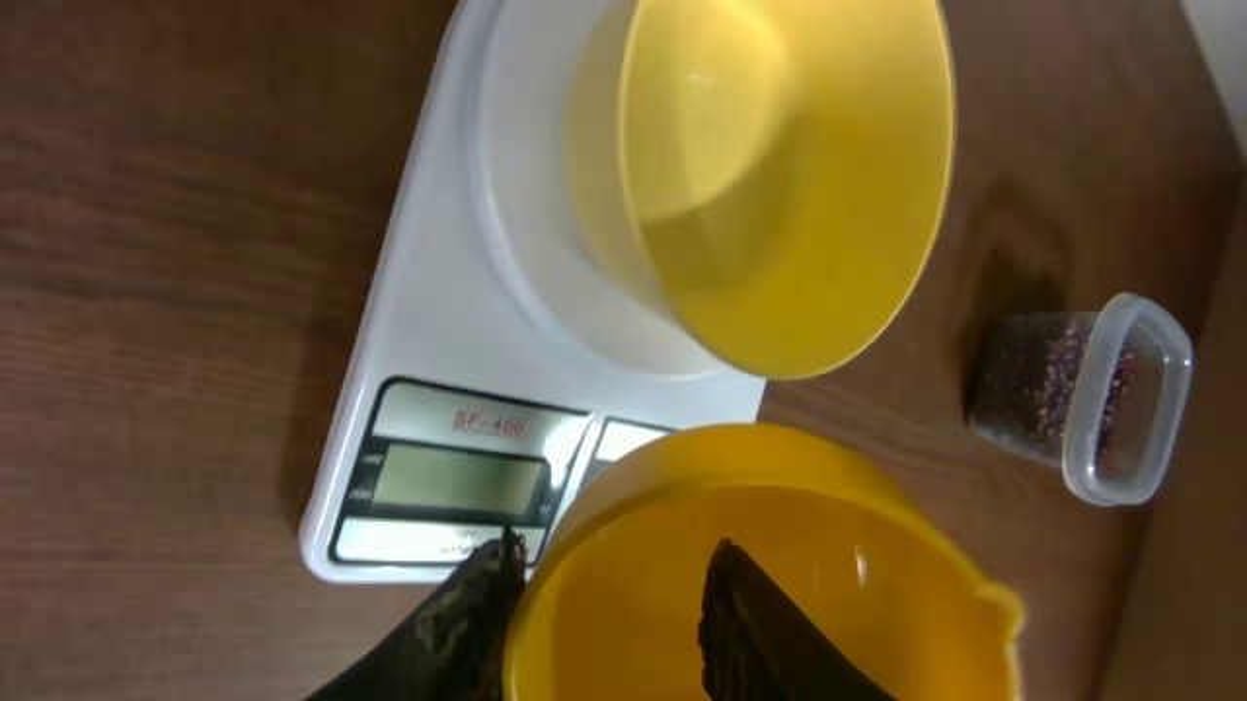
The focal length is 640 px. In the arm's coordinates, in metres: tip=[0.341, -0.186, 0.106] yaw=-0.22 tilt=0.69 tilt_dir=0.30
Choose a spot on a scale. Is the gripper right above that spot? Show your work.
Scale: pixel (521, 372)
Spot straight below the gripper: (412, 433)
Offset right in the image ≈ 0.031 m
Offset up in the image ≈ 0.015 m
Image right, in the arm's axes = (cos(yaw), sin(yaw)) = (cos(-0.22), sin(-0.22)) = (0.976, -0.218)
Image up, in the arm's axes = (-sin(yaw), cos(yaw)) = (0.218, 0.976)
Move = offset right × image right + offset up × image up = 0.031 × (0.976, -0.218) + 0.015 × (0.218, 0.976) = (0.034, 0.008) m
Target = tip + move = (0.341, -0.186) + (0.034, 0.008) = (0.375, -0.178) m
Distance to move = √(0.034² + 0.008²) = 0.035 m
Lined up (within 0.02 m)? 0.035 ≥ 0.02, so no
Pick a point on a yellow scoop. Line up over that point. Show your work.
Yellow scoop: pixel (760, 119)
Spot straight below the gripper: (412, 433)
Offset right in the image ≈ 0.104 m
Offset up in the image ≈ 0.093 m
Image right, in the arm's axes = (cos(yaw), sin(yaw)) = (cos(-0.22), sin(-0.22)) = (0.976, -0.218)
Image up, in the arm's axes = (-sin(yaw), cos(yaw)) = (0.218, 0.976)
Move = offset right × image right + offset up × image up = 0.104 × (0.976, -0.218) + 0.093 × (0.218, 0.976) = (0.122, 0.068) m
Target = tip + move = (0.341, -0.186) + (0.122, 0.068) = (0.463, -0.118) m
Distance to move = √(0.122² + 0.068²) = 0.140 m
Lined up to begin with (within 0.02 m)? 0.140 ≥ 0.02, so no
